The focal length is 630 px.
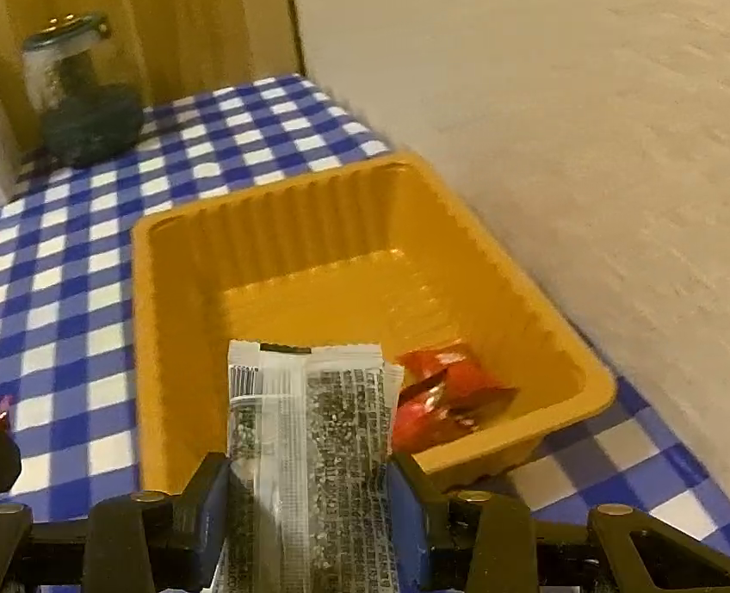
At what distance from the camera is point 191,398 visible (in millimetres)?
344

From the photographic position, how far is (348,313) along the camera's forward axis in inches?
17.41

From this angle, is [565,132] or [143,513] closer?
[143,513]

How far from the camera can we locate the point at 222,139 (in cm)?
69.6

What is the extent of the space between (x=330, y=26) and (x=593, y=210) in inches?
17.96

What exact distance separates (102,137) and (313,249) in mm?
351

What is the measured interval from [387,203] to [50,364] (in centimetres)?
27.8

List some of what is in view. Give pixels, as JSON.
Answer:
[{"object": "long clear sachet", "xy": [311, 477]}]

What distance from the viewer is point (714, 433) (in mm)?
302

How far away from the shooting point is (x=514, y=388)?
34.4 centimetres

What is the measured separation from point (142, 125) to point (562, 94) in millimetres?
528

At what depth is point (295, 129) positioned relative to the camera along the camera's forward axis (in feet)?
2.261

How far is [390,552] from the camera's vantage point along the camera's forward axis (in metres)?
0.130

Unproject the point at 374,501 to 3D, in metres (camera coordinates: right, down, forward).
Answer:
(0.003, 0.044, 0.134)

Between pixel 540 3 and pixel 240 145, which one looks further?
pixel 240 145

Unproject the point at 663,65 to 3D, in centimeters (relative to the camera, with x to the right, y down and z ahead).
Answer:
(14.2, -10.8, 26.8)

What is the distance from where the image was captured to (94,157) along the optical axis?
682 mm

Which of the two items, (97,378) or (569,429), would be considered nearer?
(569,429)
